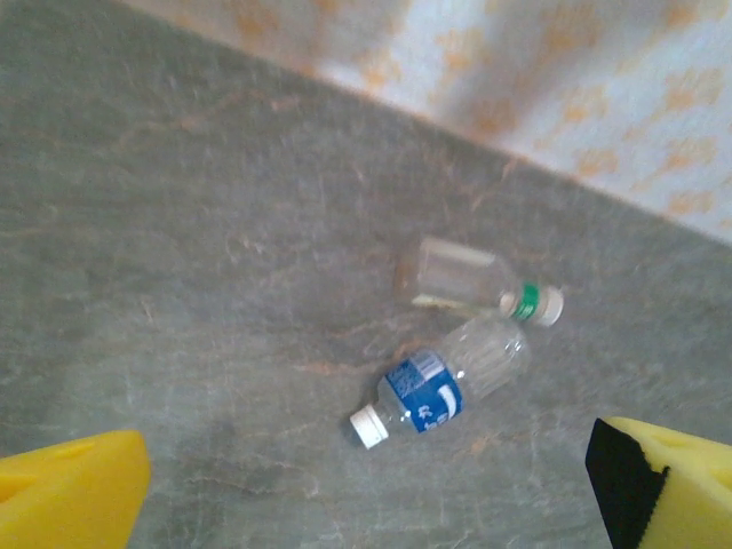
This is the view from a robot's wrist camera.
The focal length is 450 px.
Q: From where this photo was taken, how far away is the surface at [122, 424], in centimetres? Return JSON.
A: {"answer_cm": 34.3}
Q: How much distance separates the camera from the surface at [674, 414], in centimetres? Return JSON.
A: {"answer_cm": 49.7}
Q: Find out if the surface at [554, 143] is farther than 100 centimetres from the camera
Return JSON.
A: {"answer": false}
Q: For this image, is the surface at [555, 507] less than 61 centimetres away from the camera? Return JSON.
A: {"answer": true}
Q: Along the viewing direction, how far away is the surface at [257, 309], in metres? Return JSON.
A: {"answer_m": 0.401}
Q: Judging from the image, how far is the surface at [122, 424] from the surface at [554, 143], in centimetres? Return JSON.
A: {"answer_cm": 52.6}
